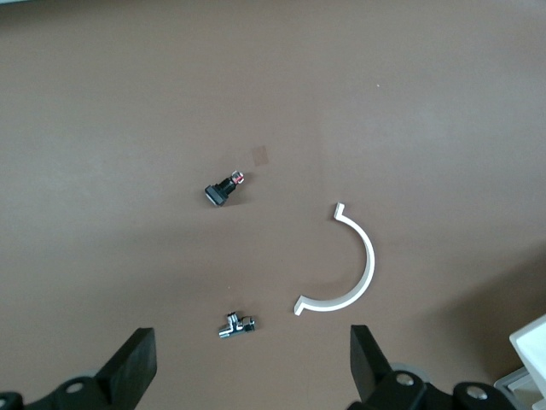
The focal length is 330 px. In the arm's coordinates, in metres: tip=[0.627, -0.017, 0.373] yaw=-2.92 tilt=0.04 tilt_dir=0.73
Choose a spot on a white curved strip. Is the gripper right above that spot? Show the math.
White curved strip: at (336, 303)
Spot straight below the gripper: (277, 222)
Gap right in the image ≈ 0.093 m
Gap up in the image ≈ -0.133 m
Image right, in the arm's axes = (cos(yaw), sin(yaw)) = (cos(-2.92), sin(-2.92)) = (-0.976, -0.220)
Image up, in the arm's axes = (-sin(yaw), cos(yaw)) = (0.220, -0.976)
Move = gap right × image right + gap up × image up = 0.093 × (-0.976, -0.220) + (-0.133) × (0.220, -0.976) = (-0.120, 0.109) m
Target = tip + move = (0.627, -0.017) + (-0.120, 0.109) = (0.507, 0.092) m
Length of the move = √((-0.120)² + 0.109²) = 0.162 m
Lined up (within 0.02 m)? 0.162 ≥ 0.02, so no
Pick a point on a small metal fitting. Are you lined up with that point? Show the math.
Small metal fitting: at (243, 325)
Spot straight below the gripper: (277, 222)
Gap right in the image ≈ -0.058 m
Gap up in the image ≈ -0.166 m
Image right, in the arm's axes = (cos(yaw), sin(yaw)) = (cos(-2.92), sin(-2.92)) = (-0.976, -0.220)
Image up, in the arm's axes = (-sin(yaw), cos(yaw)) = (0.220, -0.976)
Move = gap right × image right + gap up × image up = -0.058 × (-0.976, -0.220) + (-0.166) × (0.220, -0.976) = (0.020, 0.175) m
Target = tip + move = (0.627, -0.017) + (0.020, 0.175) = (0.647, 0.158) m
Length of the move = √(0.020² + 0.175²) = 0.176 m
Lined up (within 0.02 m)? 0.176 ≥ 0.02, so no
